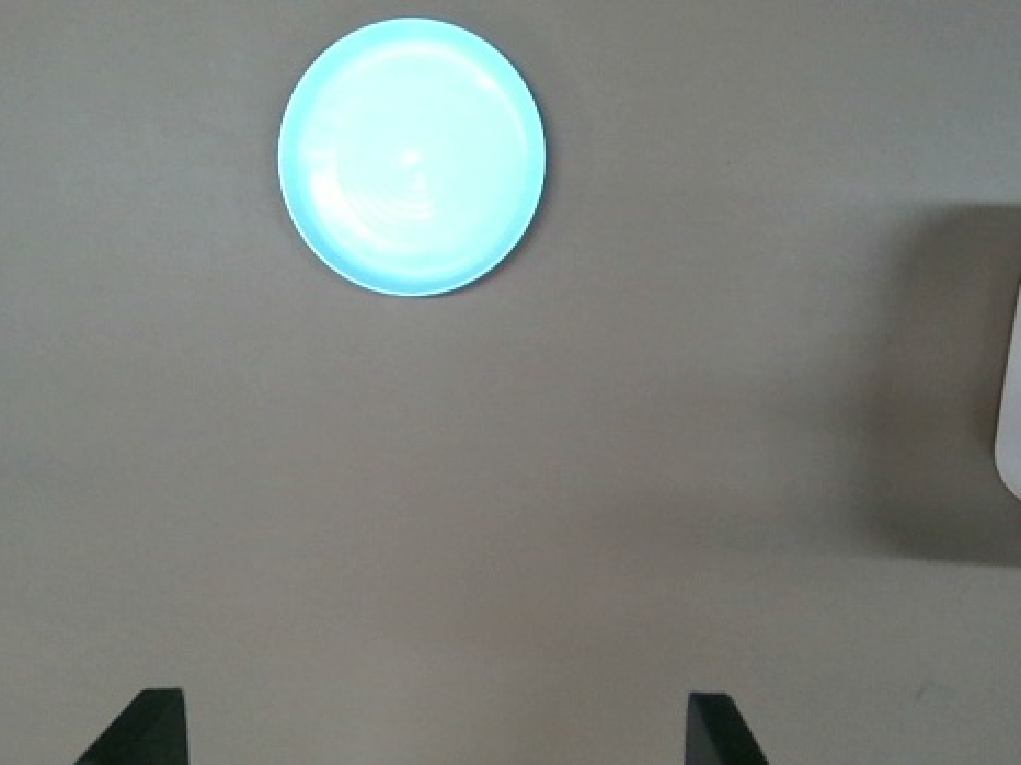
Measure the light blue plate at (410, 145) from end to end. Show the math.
Actual size ≈ 18.6 cm
Edge pixels: (411, 18), (411, 294)
Apparent size = 294 - 18 = 276 px
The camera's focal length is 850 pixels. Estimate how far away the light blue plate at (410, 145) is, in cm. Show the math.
Depth = focal length × actual size / apparent size = 850 × 18.6 / 276 = 57.3 cm
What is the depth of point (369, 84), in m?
0.587
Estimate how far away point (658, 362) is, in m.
0.615
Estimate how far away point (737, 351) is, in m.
0.611
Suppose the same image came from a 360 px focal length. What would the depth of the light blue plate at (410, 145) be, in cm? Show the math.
Depth = focal length × actual size / apparent size = 360 × 18.6 / 276 = 24.3 cm
